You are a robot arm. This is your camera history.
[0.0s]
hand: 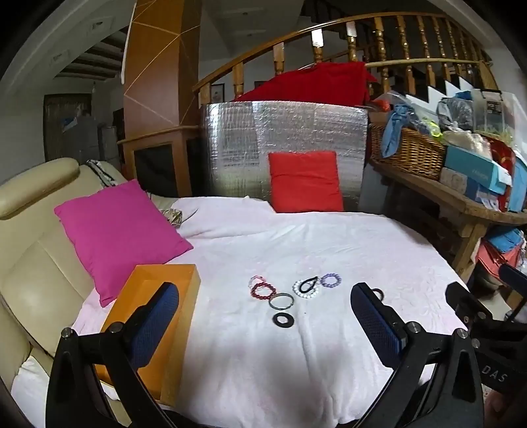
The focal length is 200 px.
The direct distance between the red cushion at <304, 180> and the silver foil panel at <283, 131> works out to 31 centimetres.
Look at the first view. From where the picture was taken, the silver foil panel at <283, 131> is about 106 centimetres away.
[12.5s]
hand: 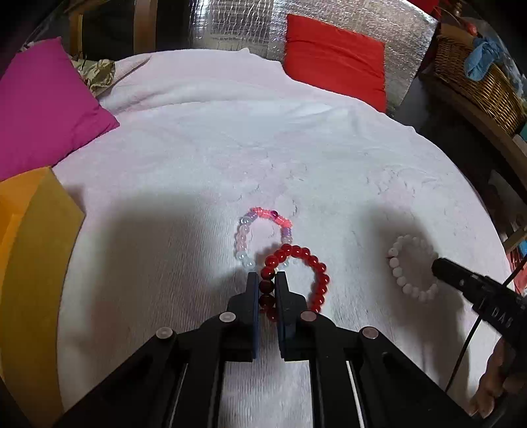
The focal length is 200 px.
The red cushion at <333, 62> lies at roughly 47 centimetres from the camera.
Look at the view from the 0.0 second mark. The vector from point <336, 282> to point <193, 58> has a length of 135 centimetres.
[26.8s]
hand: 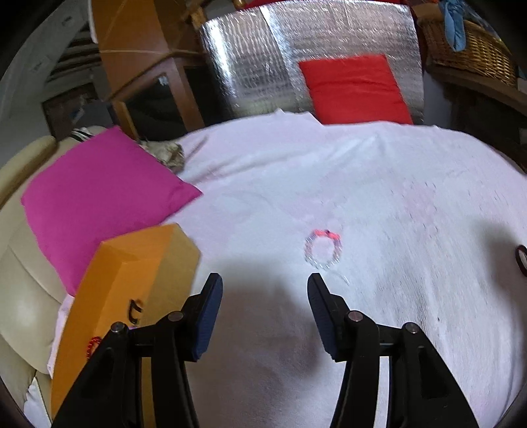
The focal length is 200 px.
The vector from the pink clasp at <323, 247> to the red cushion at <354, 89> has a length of 69 centimetres.
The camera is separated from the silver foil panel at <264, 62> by 66 centimetres.
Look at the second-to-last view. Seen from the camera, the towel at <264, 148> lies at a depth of 22 centimetres.
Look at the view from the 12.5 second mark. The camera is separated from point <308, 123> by 28 centimetres.
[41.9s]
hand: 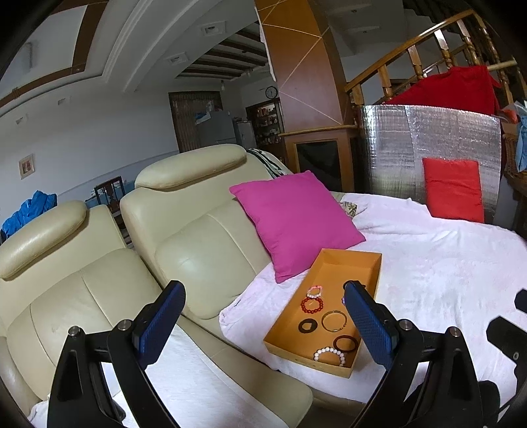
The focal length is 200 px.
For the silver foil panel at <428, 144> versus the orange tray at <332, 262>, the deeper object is the silver foil panel.
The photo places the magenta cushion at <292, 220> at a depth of 63 centimetres.
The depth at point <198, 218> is 68 centimetres.
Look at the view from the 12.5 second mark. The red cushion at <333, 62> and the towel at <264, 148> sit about 56 centimetres from each other.
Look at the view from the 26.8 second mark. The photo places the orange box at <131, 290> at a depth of 25 centimetres.
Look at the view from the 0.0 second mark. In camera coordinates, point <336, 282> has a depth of 52 centimetres.
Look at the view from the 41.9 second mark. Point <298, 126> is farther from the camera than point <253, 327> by 59 centimetres.
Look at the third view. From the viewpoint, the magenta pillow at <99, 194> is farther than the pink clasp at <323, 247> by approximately 8 centimetres.
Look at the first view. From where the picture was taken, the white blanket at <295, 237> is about 75 centimetres away.
